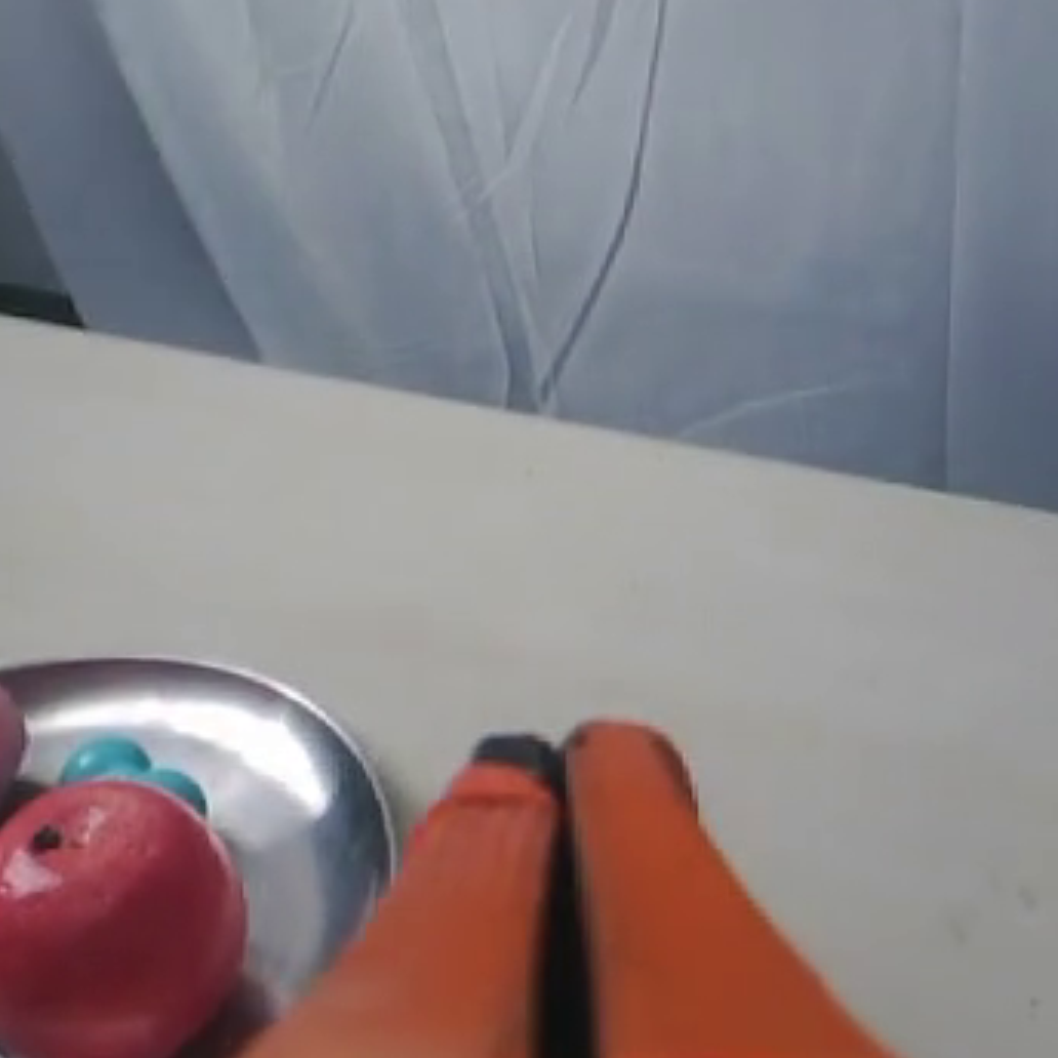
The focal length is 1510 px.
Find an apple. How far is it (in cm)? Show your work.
Location: (99, 942)
Edge pixels: (0, 828), (193, 1035)
Size in the image = sqrt((193 - 0)^2 + (1035 - 828)^2) = 283 px
True size: about 8.1 cm
Depth = focal length * true size / size in the image = 1510 * 8.1 / 283 = 43.2 cm
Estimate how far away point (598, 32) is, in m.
0.766
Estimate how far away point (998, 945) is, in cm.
45.6
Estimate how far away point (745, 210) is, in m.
0.778
